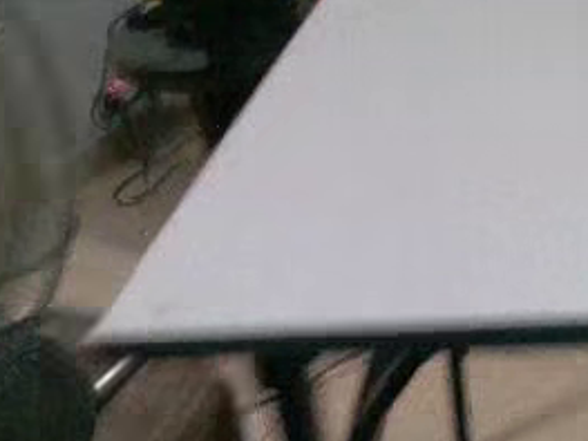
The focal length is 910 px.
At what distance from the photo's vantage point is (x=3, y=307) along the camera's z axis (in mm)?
796

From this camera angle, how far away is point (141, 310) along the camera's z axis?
1.457 feet

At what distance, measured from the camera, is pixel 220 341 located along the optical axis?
40.9cm

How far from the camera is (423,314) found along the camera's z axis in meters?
0.378

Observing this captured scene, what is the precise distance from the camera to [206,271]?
0.460 metres

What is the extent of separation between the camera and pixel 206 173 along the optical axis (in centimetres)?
56.2

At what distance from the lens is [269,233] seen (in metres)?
0.476

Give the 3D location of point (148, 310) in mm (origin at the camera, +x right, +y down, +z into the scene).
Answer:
(-71, 44, 442)

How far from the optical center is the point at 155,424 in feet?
2.653

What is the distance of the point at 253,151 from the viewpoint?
57.2cm
